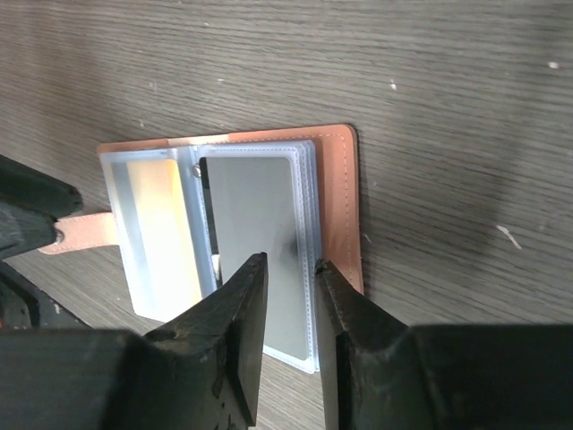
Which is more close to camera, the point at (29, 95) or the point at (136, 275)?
point at (136, 275)
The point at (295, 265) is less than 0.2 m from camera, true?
Yes.
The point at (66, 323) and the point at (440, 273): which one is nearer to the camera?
point at (440, 273)
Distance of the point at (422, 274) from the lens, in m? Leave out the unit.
0.140
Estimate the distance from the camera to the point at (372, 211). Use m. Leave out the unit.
0.145
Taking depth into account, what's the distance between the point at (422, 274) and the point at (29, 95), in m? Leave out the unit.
0.275
